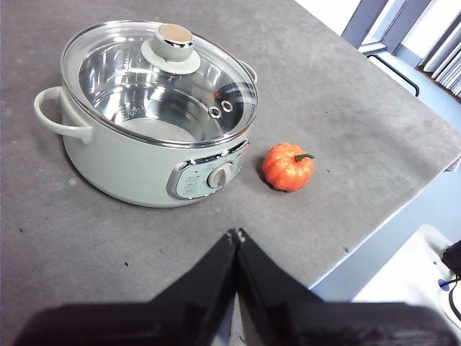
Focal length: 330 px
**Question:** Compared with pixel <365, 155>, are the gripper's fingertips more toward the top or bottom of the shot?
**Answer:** Bottom

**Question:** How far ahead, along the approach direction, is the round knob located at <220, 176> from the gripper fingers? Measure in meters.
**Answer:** 0.255

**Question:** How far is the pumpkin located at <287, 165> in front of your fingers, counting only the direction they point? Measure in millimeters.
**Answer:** 364

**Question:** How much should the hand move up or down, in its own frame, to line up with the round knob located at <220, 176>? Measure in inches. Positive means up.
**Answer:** -2.8

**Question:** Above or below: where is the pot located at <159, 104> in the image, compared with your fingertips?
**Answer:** Above

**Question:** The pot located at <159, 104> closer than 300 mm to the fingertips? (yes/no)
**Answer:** No

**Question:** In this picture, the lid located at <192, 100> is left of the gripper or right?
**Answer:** left

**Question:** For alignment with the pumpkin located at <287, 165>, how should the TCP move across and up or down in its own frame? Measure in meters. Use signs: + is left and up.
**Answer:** (-0.080, -0.094)

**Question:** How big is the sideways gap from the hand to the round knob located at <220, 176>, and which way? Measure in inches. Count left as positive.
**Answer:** 0.7

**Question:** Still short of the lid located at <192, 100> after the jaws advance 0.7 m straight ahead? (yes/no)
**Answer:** No

